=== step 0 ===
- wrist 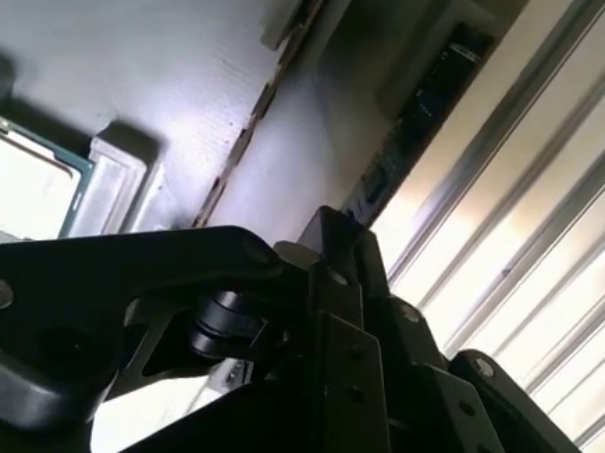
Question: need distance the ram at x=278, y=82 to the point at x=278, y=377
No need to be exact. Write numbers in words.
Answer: ten centimetres

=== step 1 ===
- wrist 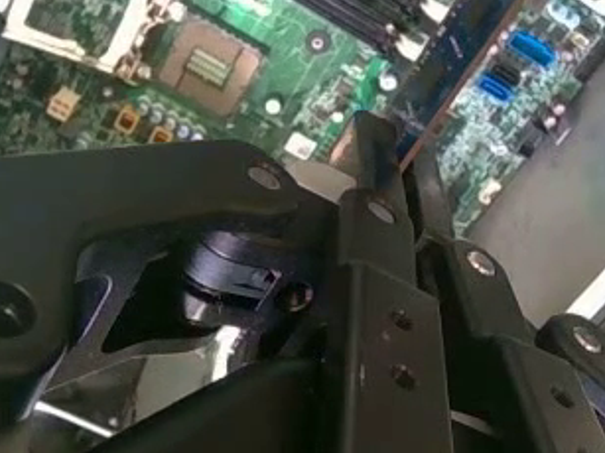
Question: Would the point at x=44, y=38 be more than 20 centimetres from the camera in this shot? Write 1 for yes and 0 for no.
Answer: 1

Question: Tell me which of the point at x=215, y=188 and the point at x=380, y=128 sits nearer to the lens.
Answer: the point at x=215, y=188

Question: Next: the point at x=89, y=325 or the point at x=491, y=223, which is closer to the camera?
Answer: the point at x=89, y=325

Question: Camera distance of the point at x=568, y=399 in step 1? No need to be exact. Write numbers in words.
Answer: nine centimetres

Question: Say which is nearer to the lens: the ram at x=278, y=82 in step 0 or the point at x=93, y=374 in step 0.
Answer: the point at x=93, y=374 in step 0

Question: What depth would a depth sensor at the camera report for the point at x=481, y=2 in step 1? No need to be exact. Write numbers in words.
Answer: fourteen centimetres

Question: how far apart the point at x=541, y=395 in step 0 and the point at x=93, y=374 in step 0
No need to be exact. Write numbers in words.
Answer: twenty centimetres

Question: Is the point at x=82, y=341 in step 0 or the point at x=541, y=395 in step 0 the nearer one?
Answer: the point at x=82, y=341 in step 0

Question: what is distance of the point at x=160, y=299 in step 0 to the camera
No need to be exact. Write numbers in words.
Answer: nine centimetres

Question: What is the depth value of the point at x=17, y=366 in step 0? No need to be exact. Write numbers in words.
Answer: seven centimetres

